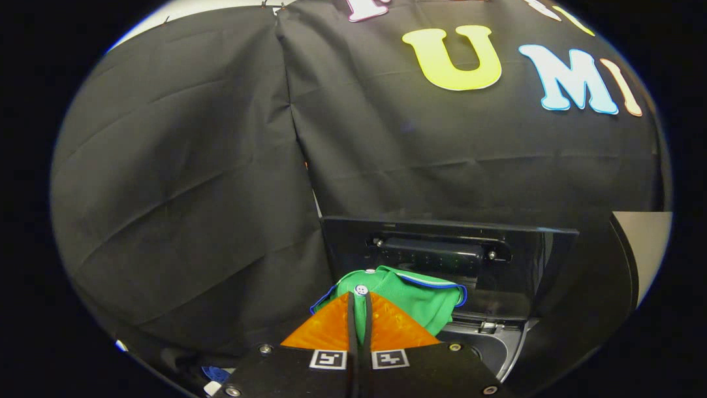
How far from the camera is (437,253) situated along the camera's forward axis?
9.34 inches

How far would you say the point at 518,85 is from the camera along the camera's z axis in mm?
442

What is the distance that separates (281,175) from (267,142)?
145 mm

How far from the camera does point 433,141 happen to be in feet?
2.157

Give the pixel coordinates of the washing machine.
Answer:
[495,346]

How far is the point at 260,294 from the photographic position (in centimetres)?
66.0

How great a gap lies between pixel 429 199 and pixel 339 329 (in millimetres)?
709

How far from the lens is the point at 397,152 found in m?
0.717

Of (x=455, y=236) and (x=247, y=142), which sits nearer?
(x=455, y=236)

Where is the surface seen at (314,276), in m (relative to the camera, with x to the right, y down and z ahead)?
(-0.158, 0.350, 0.784)

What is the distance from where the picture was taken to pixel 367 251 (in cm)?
31.8

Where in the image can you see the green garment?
(407, 297)

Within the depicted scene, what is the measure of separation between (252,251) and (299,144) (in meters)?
0.465

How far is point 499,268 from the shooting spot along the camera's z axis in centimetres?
22.0

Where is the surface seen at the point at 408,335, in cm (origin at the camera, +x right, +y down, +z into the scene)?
(2.6, 7.7, 8.3)

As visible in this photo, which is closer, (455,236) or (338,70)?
(455,236)

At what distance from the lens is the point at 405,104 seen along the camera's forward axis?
2.118 feet

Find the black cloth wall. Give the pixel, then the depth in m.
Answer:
(202, 189), 0.546 m

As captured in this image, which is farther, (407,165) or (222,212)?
(407,165)

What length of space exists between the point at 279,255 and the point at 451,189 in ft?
2.182
